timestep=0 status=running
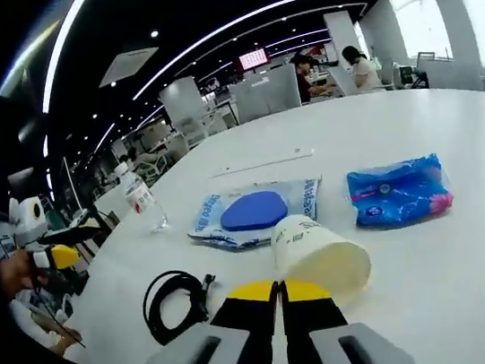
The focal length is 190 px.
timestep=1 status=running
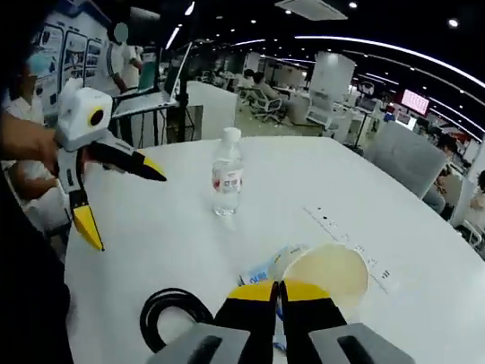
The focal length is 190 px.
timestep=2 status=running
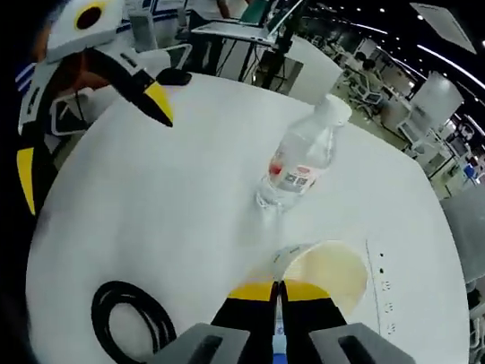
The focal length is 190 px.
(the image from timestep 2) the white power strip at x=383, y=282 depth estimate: 23.4 centimeters
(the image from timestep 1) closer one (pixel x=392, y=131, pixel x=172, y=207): pixel x=172, y=207
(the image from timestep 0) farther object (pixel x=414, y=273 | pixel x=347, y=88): pixel x=347, y=88
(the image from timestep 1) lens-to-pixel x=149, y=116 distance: 167.9 centimeters
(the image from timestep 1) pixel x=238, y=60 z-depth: 491.8 centimeters
